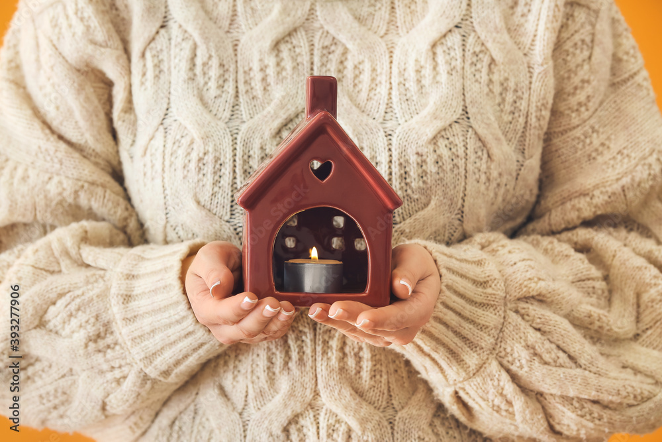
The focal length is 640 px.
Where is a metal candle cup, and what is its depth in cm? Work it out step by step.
Pixel: (313, 275)
Endpoints: (283, 275), (341, 276)
Span in pixels = √((341 - 283)² + (276 - 275)²) = 58 px
True span ≈ 3.9 cm
Distance = focal length × true span / span in pixels = 640 × 3.9 / 58 = 43.0 cm
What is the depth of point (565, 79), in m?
0.630
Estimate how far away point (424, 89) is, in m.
0.593
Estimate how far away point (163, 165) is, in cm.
57.8
